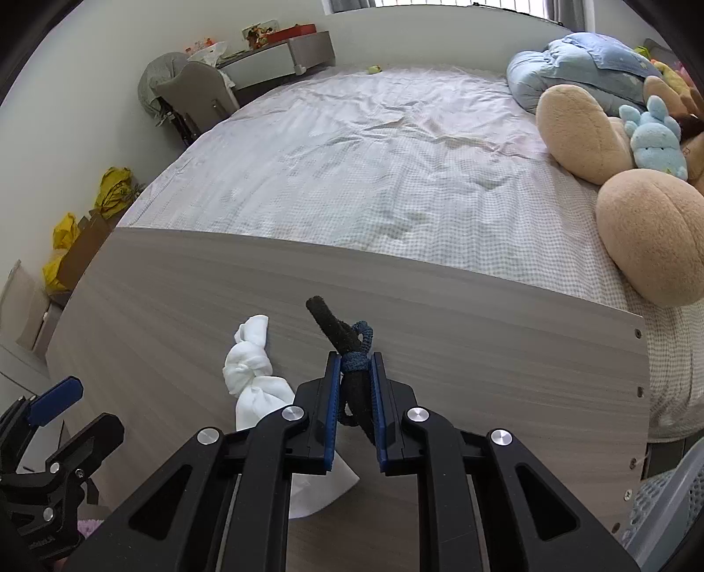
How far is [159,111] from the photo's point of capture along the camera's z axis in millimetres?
992

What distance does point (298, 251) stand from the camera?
0.213 meters

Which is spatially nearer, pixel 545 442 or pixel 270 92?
pixel 545 442

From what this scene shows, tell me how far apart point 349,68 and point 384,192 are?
124.3 cm

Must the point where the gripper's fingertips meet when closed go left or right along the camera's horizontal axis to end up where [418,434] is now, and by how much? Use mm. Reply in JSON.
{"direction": "right", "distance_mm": 18}

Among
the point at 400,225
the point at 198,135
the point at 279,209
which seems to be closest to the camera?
the point at 400,225

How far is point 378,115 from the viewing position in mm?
573

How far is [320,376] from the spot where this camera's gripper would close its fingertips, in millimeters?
35

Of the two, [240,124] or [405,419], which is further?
[240,124]

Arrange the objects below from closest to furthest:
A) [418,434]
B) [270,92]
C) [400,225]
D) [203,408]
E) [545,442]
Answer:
[418,434] → [545,442] → [203,408] → [400,225] → [270,92]

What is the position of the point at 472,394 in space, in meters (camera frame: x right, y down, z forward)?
(0.066, 0.052, 0.133)

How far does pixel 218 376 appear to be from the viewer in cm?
16.8

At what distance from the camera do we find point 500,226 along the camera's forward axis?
0.318 metres

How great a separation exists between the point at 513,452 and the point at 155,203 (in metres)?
0.860

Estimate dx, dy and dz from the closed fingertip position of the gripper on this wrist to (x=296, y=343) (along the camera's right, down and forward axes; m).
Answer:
(-0.038, -0.009, 0.041)

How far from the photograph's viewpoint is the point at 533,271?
0.903 ft

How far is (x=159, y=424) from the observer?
0.153 m

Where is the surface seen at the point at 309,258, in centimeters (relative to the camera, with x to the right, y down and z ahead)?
(-3.4, -3.2, 20.6)

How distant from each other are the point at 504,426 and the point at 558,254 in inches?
11.01

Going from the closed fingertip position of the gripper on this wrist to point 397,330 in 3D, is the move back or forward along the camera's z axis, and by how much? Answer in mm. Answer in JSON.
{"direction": "forward", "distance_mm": 33}

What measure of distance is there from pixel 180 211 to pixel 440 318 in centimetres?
59.7

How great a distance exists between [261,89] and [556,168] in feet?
4.620

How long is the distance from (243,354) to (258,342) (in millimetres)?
19

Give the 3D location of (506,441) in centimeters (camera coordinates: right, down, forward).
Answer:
(4.4, 4.1, 6.2)

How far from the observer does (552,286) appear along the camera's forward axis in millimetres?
260

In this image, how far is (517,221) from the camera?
1.057ft

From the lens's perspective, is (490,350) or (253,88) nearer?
(490,350)
